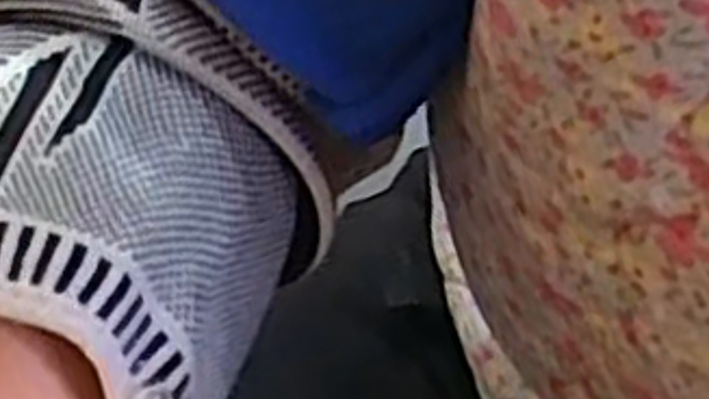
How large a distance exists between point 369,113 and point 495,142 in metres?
0.034

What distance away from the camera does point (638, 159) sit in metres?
0.271

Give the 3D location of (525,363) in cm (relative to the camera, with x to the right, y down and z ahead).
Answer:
(4.3, 4.2, 36.1)

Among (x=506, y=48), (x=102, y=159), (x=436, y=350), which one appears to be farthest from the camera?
(x=436, y=350)

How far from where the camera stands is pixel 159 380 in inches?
11.31

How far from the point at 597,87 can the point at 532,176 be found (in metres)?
0.045

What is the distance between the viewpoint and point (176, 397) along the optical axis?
288mm

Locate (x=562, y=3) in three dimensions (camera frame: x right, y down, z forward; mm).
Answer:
(37, -35, 254)

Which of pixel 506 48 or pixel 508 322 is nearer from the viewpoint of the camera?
pixel 506 48

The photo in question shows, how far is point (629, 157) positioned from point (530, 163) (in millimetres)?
34

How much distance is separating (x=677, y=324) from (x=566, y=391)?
65 mm

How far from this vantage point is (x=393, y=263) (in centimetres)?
49.6

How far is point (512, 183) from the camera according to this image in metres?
0.318

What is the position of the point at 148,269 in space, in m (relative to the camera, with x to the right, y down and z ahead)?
(-0.043, 0.015, 0.289)

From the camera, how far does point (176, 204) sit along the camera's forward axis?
308mm

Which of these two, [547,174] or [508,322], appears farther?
[508,322]

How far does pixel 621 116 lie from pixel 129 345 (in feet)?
0.353

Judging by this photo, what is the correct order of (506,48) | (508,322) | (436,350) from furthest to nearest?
(436,350) → (508,322) → (506,48)

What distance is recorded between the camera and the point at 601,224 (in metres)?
0.295

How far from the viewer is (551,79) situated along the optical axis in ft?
0.886

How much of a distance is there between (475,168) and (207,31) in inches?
2.87

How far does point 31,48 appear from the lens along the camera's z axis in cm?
32.5

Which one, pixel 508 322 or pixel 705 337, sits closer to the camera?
pixel 705 337
